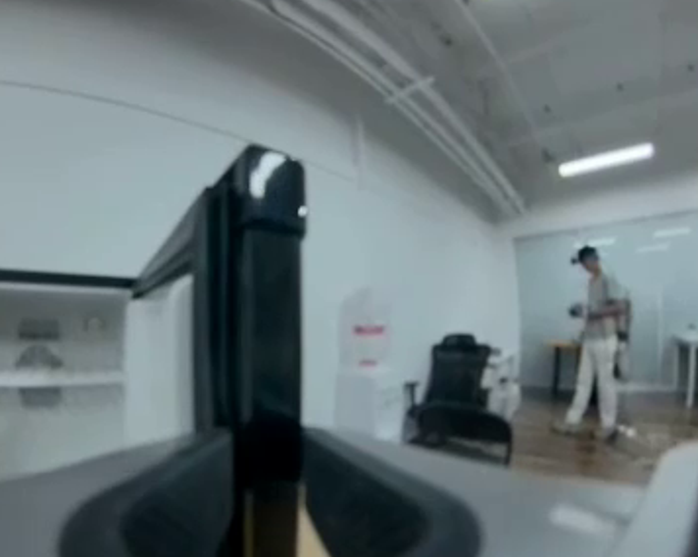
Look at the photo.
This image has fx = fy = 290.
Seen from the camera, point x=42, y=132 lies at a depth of 0.71 m.
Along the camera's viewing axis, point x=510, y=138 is 4.15 m out.
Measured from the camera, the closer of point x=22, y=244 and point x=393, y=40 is point x=22, y=244.
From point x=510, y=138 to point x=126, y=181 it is 4.89 m.
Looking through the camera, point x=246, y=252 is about 0.11 m away.
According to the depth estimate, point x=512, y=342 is 5.03 m from the camera.
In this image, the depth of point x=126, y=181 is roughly 0.99 m.
